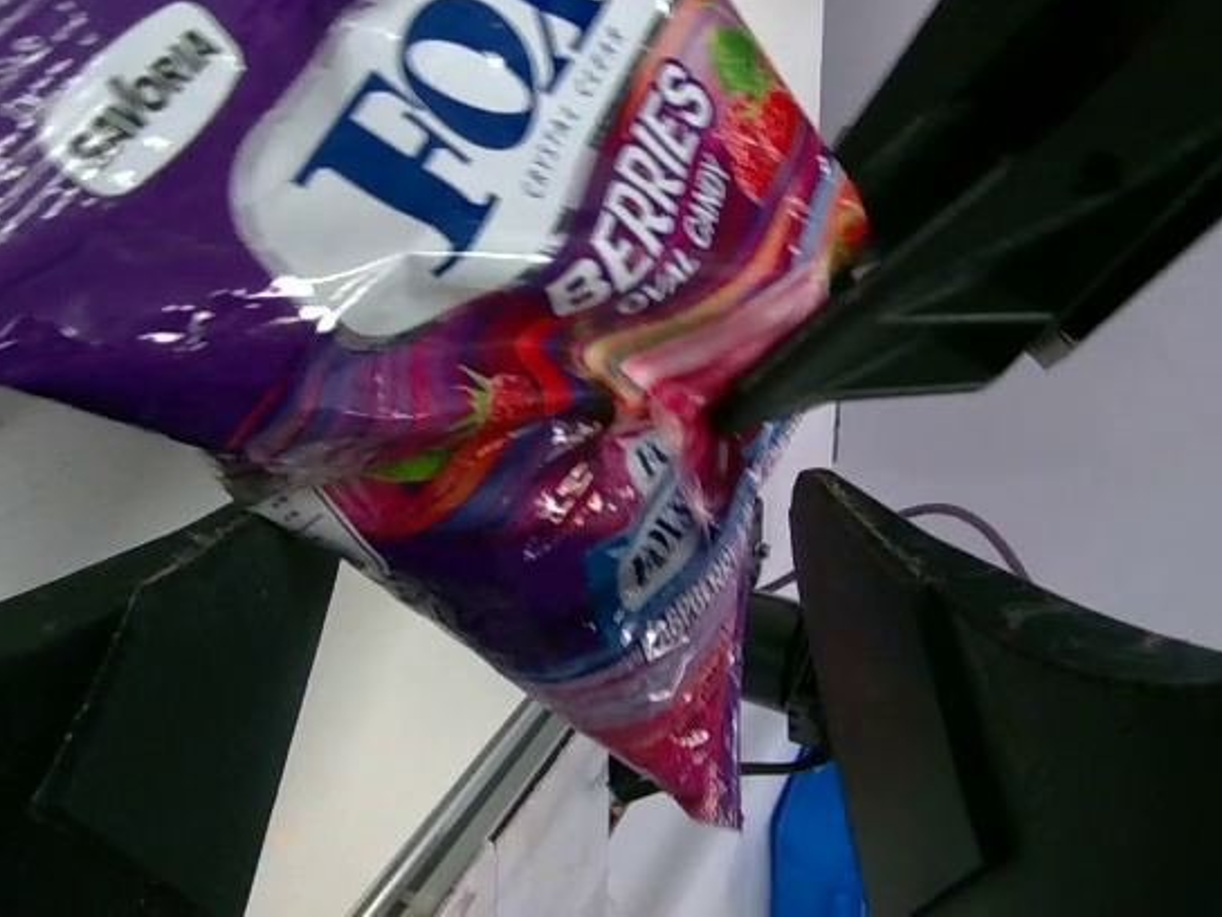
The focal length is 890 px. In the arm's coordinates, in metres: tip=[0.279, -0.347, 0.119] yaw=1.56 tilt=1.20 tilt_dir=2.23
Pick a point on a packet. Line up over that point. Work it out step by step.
Packet: pixel (403, 187)
Where the gripper would land: (562, 485)
Gap right in the picture: about -0.047 m
Gap up in the picture: about 0.052 m
Picture right, in the arm's axes = (cos(yaw), sin(yaw)) = (cos(1.56), sin(1.56)) = (0.011, 1.000)
Picture up, in the arm's axes = (-sin(yaw), cos(yaw)) = (-1.000, 0.011)
Move = gap right * picture right + gap up * picture up = -0.047 * (0.011, 1.000) + 0.052 * (-1.000, 0.011) = (-0.053, -0.046) m
Target = tip + move = (0.279, -0.347) + (-0.053, -0.046) = (0.226, -0.393) m
Distance to move = sqrt((-0.053)^2 + (-0.046)^2) = 0.070 m
Already lined up (within 0.02 m)? 0.070 >= 0.02, so no
